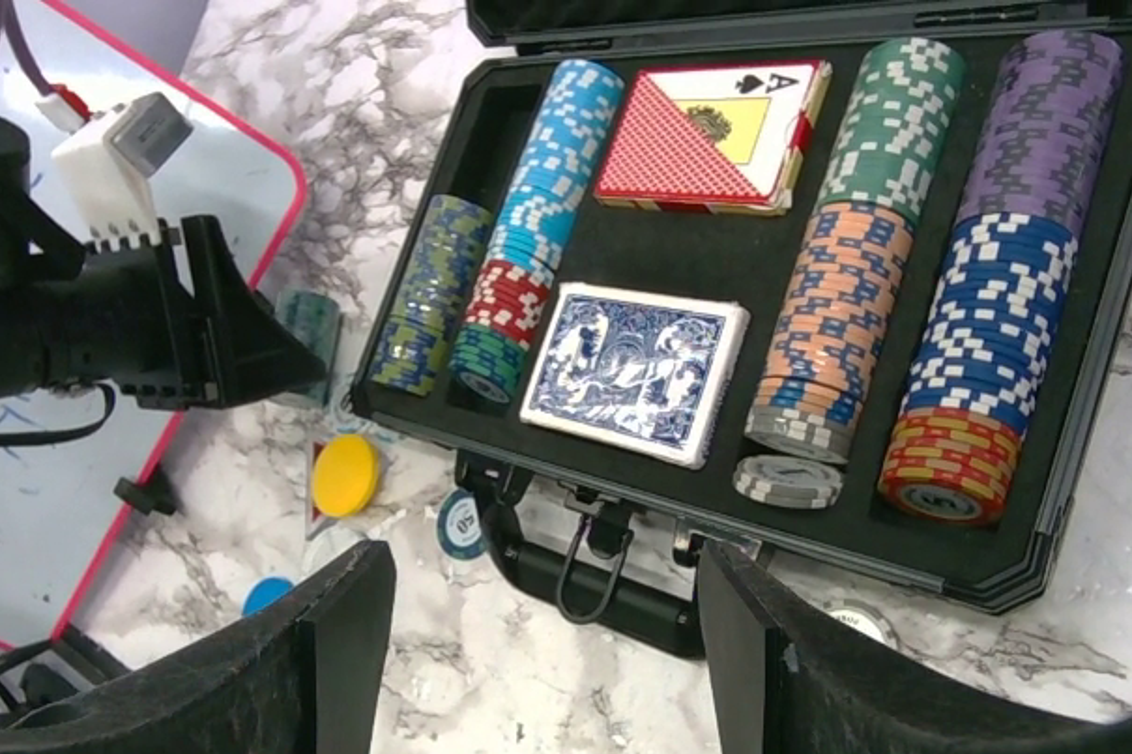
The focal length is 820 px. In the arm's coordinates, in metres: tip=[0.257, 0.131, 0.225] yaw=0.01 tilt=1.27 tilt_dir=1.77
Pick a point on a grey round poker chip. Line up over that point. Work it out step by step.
Grey round poker chip: at (784, 481)
Where the gripper would land: (843, 655)
Error right in the picture ≈ 0.002 m
Error up in the picture ≈ 0.054 m
Picture right, in the arm's axes = (cos(yaw), sin(yaw)) = (cos(0.01), sin(0.01)) = (1.000, 0.010)
Picture up, in the arm's axes = (-sin(yaw), cos(yaw)) = (-0.010, 1.000)
Move = error right × picture right + error up × picture up = 0.002 × (1.000, 0.010) + 0.054 × (-0.010, 1.000) = (0.001, 0.054) m
New position = tip + move = (0.257, 0.131) + (0.001, 0.054) = (0.258, 0.185) m
Length of the move = √(0.001² + 0.054²) = 0.054 m
Lined up to begin with (within 0.02 m)? 0.054 ≥ 0.02, so no
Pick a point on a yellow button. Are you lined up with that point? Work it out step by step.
Yellow button: at (348, 459)
Where the gripper would land: (843, 655)
Error right in the picture ≈ -0.267 m
Error up in the picture ≈ 0.126 m
Picture right, in the arm's axes = (cos(yaw), sin(yaw)) = (cos(0.01), sin(0.01)) = (1.000, 0.010)
Picture up, in the arm's axes = (-sin(yaw), cos(yaw)) = (-0.010, 1.000)
Move = error right × picture right + error up × picture up = -0.267 × (1.000, 0.010) + 0.126 × (-0.010, 1.000) = (-0.268, 0.123) m
New position = tip + move = (0.257, 0.131) + (-0.268, 0.123) = (-0.011, 0.254) m
Length of the move = √((-0.268)² + 0.123²) = 0.295 m
Lined up (within 0.02 m)? 0.295 ≥ 0.02, so no
